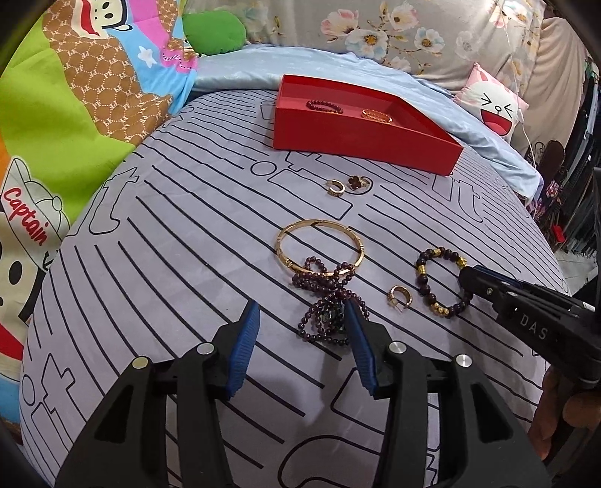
What is the depth value of pixel (210,186)? A rough figure will do. Tell me briefly.
=> 0.19 m, roughly.
closer to camera: pixel (474,271) or pixel (167,208)? Tell me briefly.
=> pixel (474,271)
What distance separates pixel (348,217) from the camera? A rough figure will do. Tell me briefly.
=> Around 0.19 m.
does pixel (283,177) exceed 0.11 m in distance from the camera
(Y/N)
=> Y
distance pixel (363,105) and pixel (167,208)
A rough figure will do. Tell me briefly.
=> Looks like 0.42 m.
